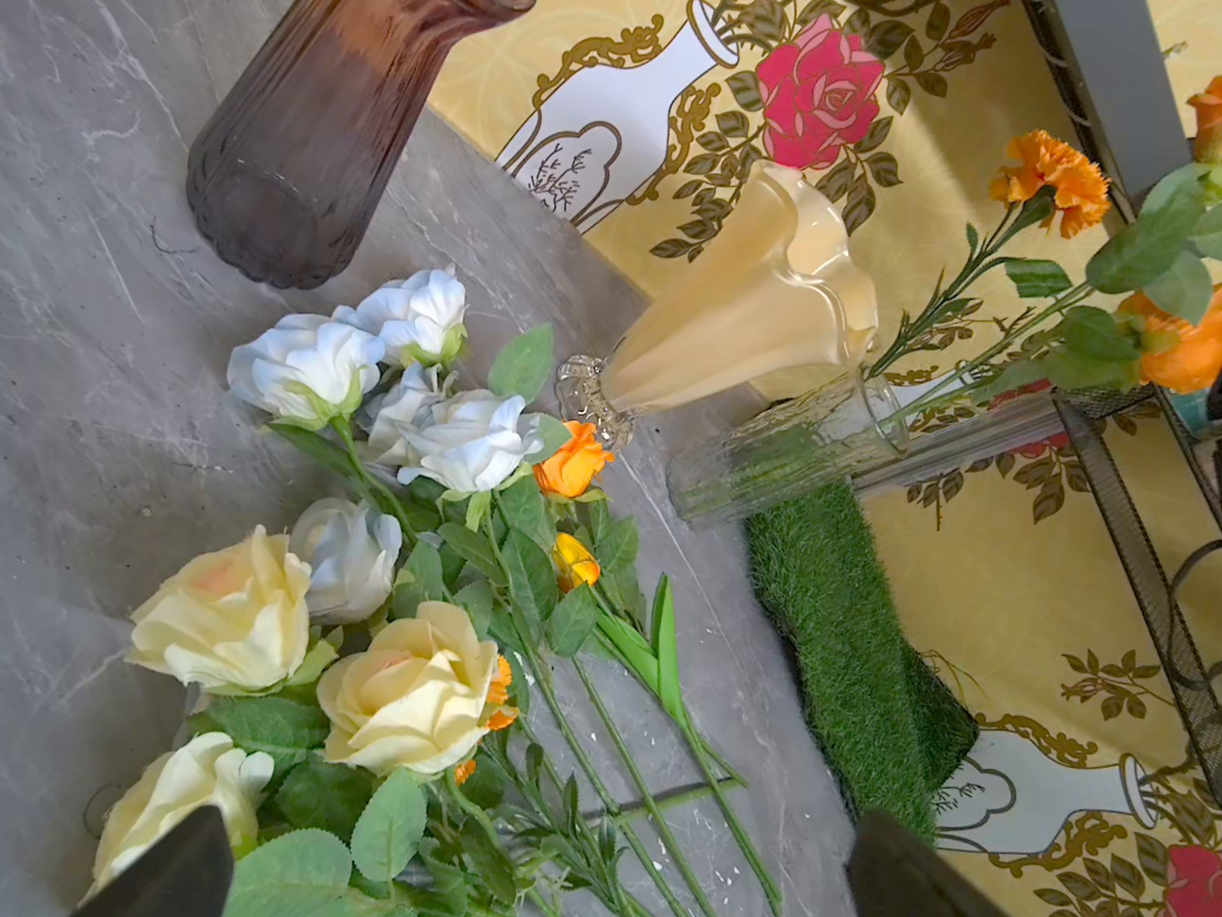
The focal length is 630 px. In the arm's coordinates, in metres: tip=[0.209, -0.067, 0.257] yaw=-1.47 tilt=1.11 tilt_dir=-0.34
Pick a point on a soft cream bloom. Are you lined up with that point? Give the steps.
Soft cream bloom: at (226, 622)
Spot straight below the gripper: (140, 835)
Error right in the image ≈ -0.005 m (as if seen from straight overhead; perspective puts the point's pixel right of the landing spot)
Error up in the image ≈ 0.067 m
Image right, in the arm's axes = (cos(yaw), sin(yaw)) = (cos(-1.47), sin(-1.47)) = (0.101, -0.995)
Image up, in the arm's axes = (-sin(yaw), cos(yaw)) = (0.995, 0.101)
Move = error right × image right + error up × image up = -0.005 × (0.101, -0.995) + 0.067 × (0.995, 0.101) = (0.066, 0.012) m
New position = tip + move = (0.209, -0.067) + (0.066, 0.012) = (0.275, -0.055) m
Length of the move = √(0.066² + 0.012²) = 0.067 m
Lined up (within 0.02 m)? 0.067 ≥ 0.02, so no
